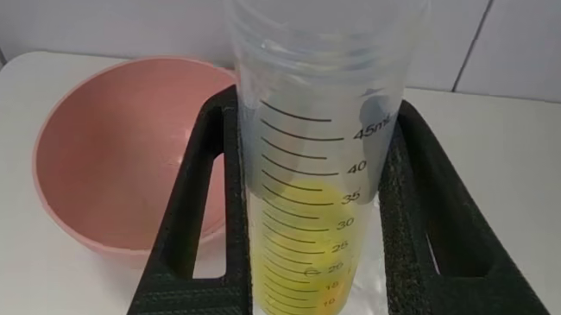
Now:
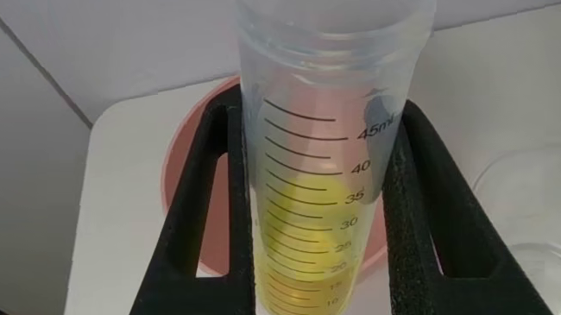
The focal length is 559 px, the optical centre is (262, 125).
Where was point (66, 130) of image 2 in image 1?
out of view
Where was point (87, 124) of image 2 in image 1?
[1, 60]
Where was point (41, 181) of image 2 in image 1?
out of view
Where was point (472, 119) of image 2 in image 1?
hidden
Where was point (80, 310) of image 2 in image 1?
out of view
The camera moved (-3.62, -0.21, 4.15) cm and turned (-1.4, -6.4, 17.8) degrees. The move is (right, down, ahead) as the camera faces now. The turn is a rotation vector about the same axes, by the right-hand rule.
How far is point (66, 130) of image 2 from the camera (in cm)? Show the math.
Same point in image 1: out of view, so can't triangulate
Estimated depth ~ 49.3 cm
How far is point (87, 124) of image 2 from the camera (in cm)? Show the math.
Same point in image 1: (1, 60)
Lens distortion: small
With the camera's turn undone = (1, 60) rotated by (1.4, 6.4, -17.8) degrees = (63, 120)
Parallax in x = 63 - 87 = -24 px
Pixels from centre = 63 - 262 = -199 px
Depth = (focal length * move right - pixels from centre * move ahead) / parallax = (559 * (-3.62) - (-199) * 4.15) / (-24) = (-2023.58 - (-825.85)) / (-24) = -1197.73 / (-24) = 49.9 cm
